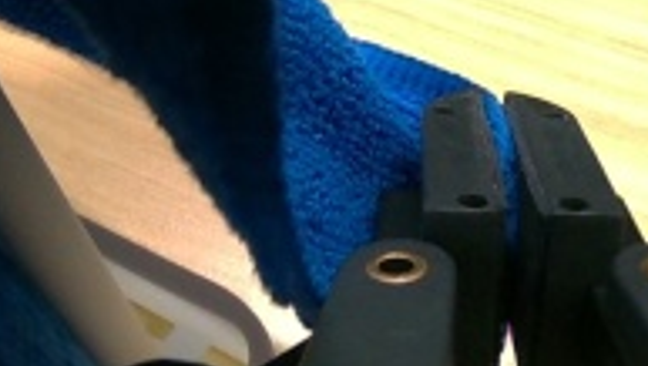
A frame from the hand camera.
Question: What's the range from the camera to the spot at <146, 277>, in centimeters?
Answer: Maybe 19.8 centimeters.

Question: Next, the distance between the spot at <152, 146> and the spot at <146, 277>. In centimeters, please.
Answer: Just about 4.7 centimeters.

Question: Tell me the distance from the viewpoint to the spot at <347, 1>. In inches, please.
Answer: It's 10.4 inches away.

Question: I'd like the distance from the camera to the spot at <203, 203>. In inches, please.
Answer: 8.3 inches.

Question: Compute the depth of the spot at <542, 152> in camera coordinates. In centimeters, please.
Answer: It's about 8.7 centimeters away.

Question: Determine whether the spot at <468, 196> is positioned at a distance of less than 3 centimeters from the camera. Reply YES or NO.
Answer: NO

